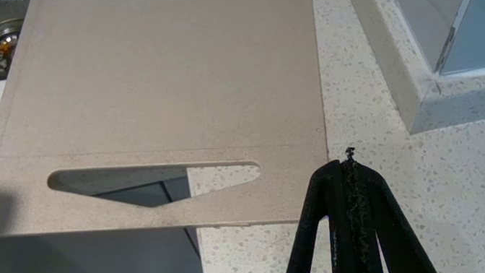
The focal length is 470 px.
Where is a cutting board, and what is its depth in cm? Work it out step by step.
Pixel: (164, 76)
Endpoints: (6, 84), (318, 70)
Span in pixels = sqrt((318 - 6)**2 + (84 - 70)**2) = 312 px
Real span ~ 25.4 cm
Distance from the camera = focal length * real span / span in pixels = 470 * 25.4 / 312 = 38.3 cm
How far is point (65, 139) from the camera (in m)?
0.353
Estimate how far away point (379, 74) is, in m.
0.390
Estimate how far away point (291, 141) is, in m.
0.356
